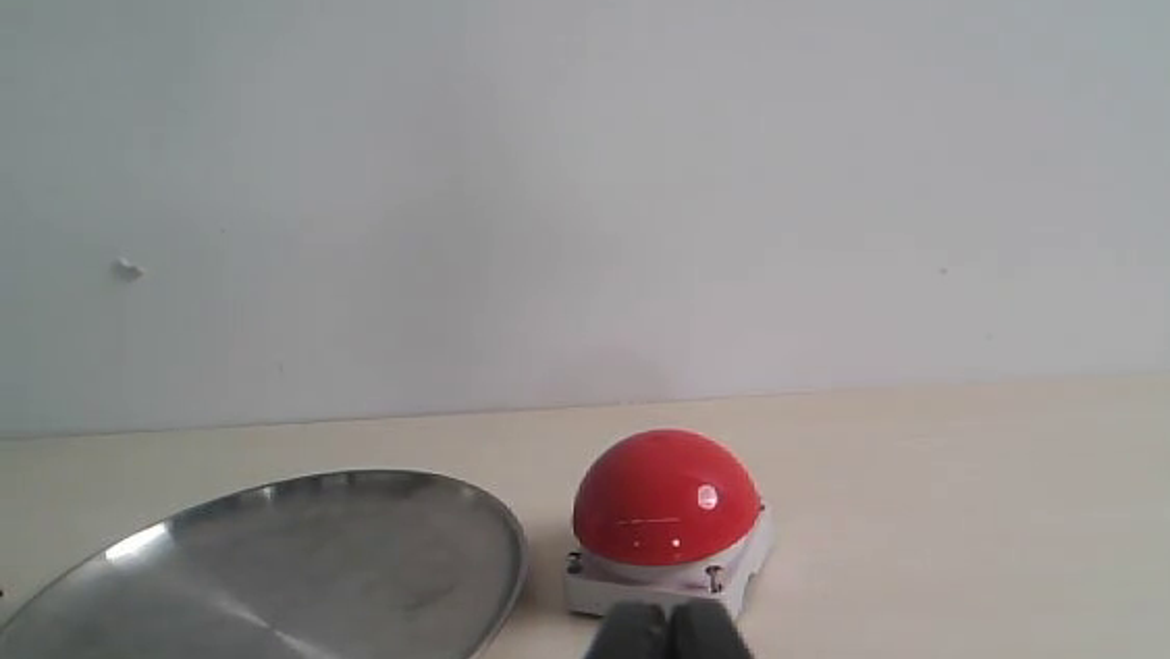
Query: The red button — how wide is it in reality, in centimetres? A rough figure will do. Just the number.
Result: 9
